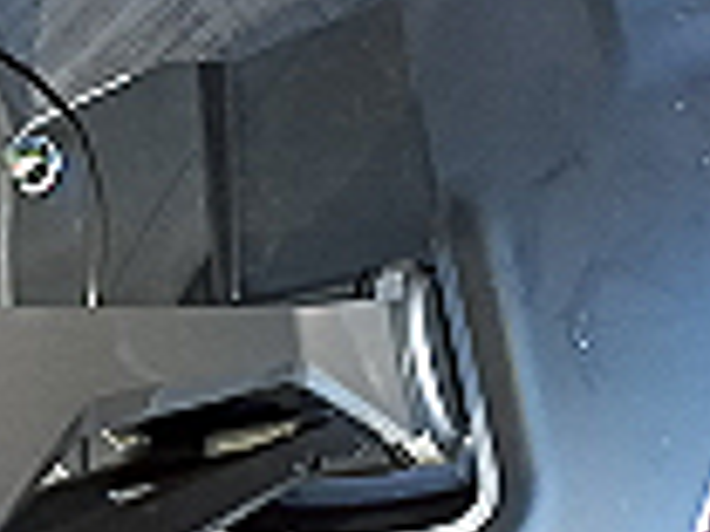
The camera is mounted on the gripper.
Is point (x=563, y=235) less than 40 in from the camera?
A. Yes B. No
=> A
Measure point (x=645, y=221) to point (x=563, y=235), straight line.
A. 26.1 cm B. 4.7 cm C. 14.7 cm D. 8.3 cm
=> B
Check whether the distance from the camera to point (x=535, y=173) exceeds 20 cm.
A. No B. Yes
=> B
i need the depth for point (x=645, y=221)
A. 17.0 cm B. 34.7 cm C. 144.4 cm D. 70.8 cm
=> B
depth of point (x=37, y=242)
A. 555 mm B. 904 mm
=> A
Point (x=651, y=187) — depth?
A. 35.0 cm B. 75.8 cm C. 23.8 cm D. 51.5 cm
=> A
